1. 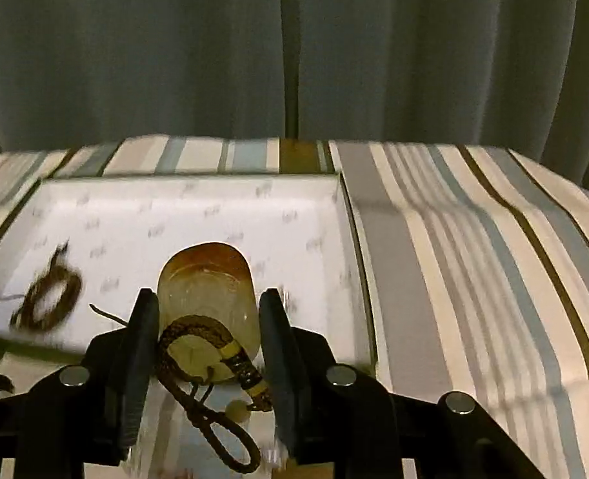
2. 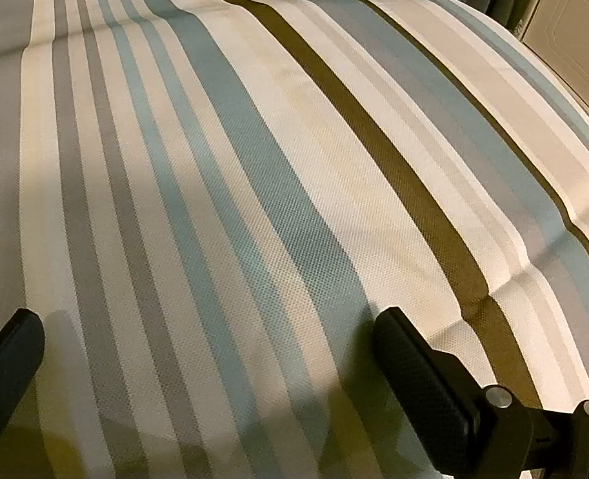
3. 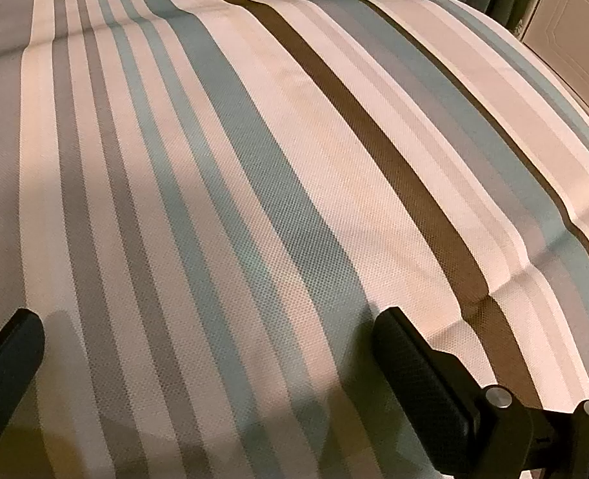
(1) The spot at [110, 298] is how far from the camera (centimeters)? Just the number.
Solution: 10.9
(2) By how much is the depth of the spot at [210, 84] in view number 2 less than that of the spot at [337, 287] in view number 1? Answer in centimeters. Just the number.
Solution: 15.6
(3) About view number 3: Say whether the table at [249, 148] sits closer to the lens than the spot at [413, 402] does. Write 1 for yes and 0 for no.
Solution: 0
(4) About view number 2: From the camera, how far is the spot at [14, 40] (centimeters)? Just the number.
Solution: 19.1
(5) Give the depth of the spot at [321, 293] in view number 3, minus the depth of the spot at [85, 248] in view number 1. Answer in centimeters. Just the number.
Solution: -22.1
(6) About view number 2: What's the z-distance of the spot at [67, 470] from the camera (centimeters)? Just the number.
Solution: 8.1
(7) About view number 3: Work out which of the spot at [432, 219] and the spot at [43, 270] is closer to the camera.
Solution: spot at [43, 270]
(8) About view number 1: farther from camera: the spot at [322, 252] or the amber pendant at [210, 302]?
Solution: spot at [322, 252]
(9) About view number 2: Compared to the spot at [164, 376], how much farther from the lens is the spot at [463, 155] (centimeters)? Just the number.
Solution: 6.8
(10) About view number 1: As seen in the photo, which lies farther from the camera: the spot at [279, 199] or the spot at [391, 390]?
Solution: spot at [279, 199]
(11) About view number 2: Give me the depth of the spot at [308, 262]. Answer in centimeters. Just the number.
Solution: 12.7
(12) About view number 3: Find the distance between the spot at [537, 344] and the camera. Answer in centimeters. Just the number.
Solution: 12.6
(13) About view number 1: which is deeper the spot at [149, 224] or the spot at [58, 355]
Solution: spot at [149, 224]
